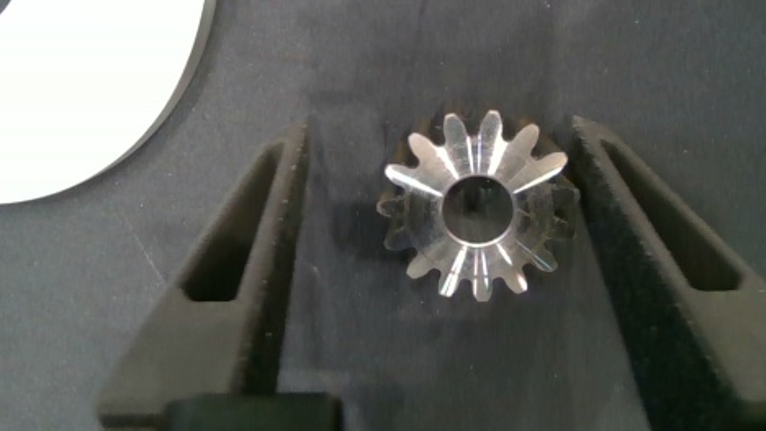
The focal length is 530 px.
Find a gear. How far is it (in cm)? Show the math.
Pixel: (475, 210)
Edges: (466, 279), (491, 112)
Size in the image = sqrt((491 - 466)^2 + (279 - 112)^2) = 169 px
True size: about 3.6 cm
Distance from the camera = focal length * true size / size in the image = 530 * 3.6 / 169 = 11.3 cm
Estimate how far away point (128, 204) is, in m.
0.14
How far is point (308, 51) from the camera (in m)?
0.13
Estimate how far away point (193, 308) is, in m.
0.07
